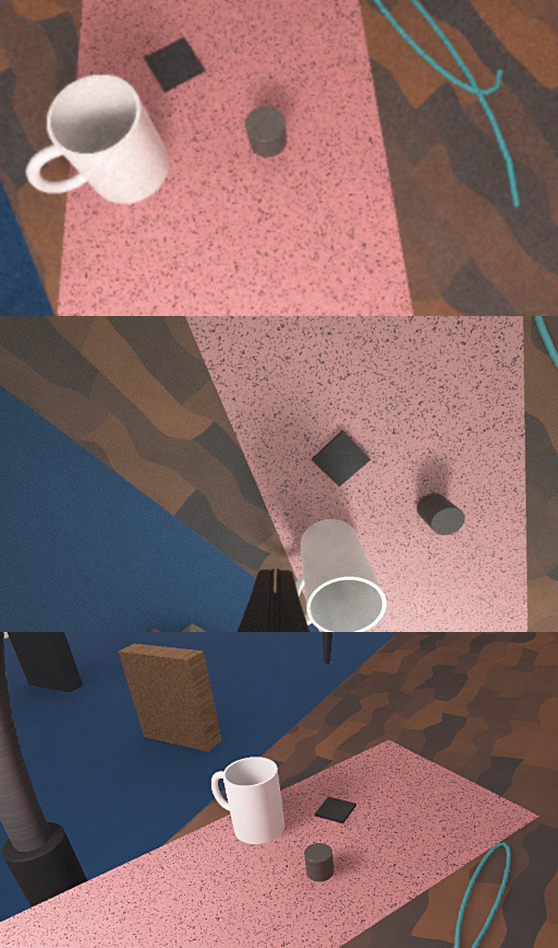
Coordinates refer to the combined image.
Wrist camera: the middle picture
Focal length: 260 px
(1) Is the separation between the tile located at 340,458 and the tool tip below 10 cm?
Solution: No.
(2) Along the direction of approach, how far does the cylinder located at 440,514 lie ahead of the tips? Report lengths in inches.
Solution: The fingertips would draw level with the cylinder located at 440,514 after a forward move of 6.8 in.
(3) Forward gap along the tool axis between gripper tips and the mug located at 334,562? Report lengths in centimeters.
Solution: The mug located at 334,562 lies ahead of the gripper tips, along the gripper axis, by 13.2 cm.
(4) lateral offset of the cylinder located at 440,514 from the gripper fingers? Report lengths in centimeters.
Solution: The off-center distance of the cylinder located at 440,514 from the gripper centerline is 17.5 cm right.
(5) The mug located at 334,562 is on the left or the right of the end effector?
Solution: To center on the mug located at 334,562, the arm must translate right.
